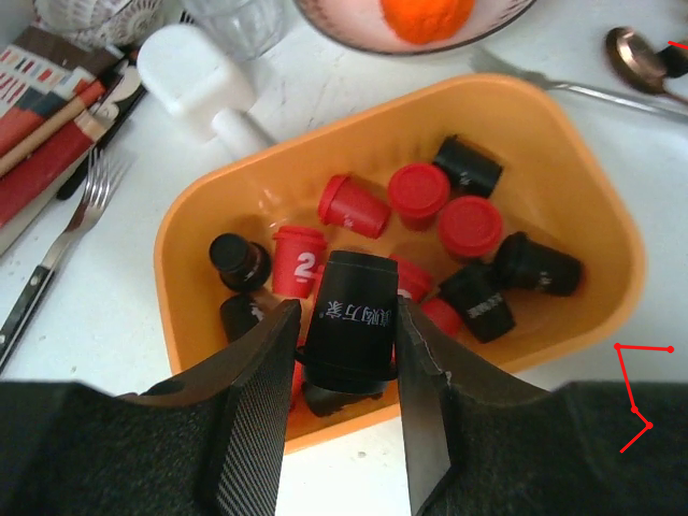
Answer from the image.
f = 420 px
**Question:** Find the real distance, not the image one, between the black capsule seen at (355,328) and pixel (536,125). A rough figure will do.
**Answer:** 0.18 meters.

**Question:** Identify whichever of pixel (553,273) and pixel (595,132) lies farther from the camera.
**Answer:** Pixel (595,132).

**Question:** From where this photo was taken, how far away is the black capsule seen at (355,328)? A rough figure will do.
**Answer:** 0.13 meters.

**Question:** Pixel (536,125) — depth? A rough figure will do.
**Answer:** 0.24 meters.

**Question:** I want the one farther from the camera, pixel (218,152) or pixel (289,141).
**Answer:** Pixel (218,152).

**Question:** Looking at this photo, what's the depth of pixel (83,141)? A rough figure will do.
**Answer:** 0.33 meters.

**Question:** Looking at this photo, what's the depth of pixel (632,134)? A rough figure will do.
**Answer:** 0.28 meters.

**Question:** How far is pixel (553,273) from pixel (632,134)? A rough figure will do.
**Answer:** 0.13 meters.

